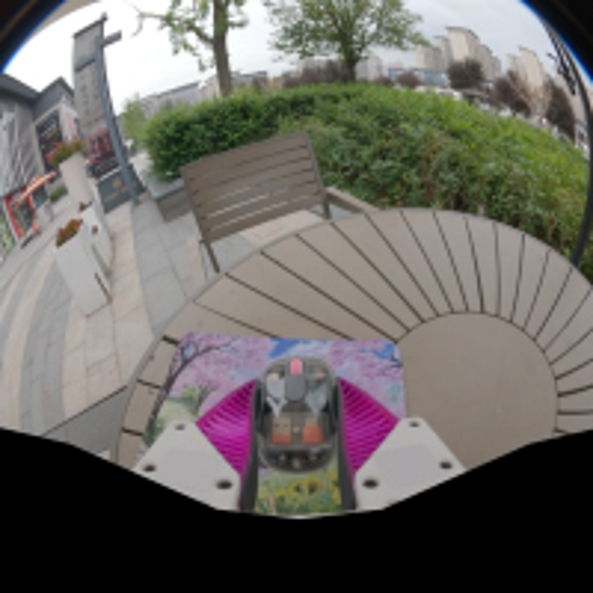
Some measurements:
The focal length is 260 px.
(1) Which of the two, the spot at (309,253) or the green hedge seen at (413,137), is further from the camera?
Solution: green hedge seen at (413,137)
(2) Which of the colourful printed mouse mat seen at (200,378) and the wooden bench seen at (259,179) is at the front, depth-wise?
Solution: colourful printed mouse mat
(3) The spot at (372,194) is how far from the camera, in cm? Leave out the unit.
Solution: 211.3
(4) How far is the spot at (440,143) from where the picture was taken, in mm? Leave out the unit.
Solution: 1435
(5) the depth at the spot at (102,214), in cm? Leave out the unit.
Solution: 254.3
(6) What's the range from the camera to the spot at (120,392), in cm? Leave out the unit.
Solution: 110.9
